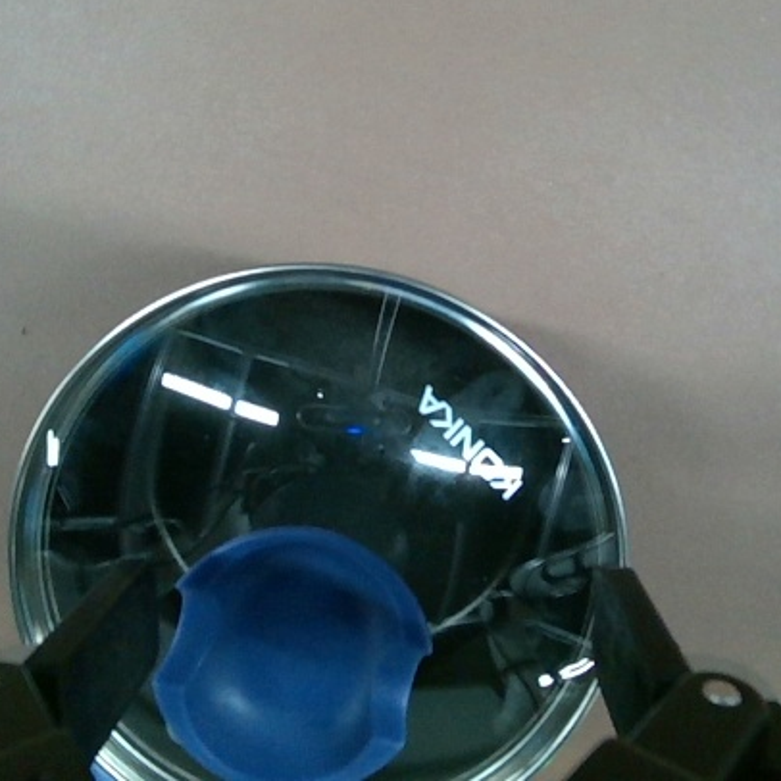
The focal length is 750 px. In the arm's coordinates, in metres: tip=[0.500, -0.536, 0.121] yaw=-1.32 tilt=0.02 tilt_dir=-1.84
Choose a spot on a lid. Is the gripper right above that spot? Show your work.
Lid: at (343, 401)
Going straight down, the gripper lands at: (378, 592)
Error right in the picture ≈ -0.012 m
Error up in the picture ≈ 0.035 m
Picture right, in the arm's axes = (cos(yaw), sin(yaw)) = (cos(-1.32), sin(-1.32)) = (0.248, -0.969)
Picture up, in the arm's axes = (-sin(yaw), cos(yaw)) = (0.969, 0.248)
Move = error right * picture right + error up * picture up = -0.012 * (0.248, -0.969) + 0.035 * (0.969, 0.248) = (0.031, 0.020) m
New position = tip + move = (0.500, -0.536) + (0.031, 0.020) = (0.531, -0.516) m
Distance to move = sqrt(0.031^2 + 0.020^2) = 0.037 m
Lined up (within 0.02 m)? 0.037 >= 0.02, so no
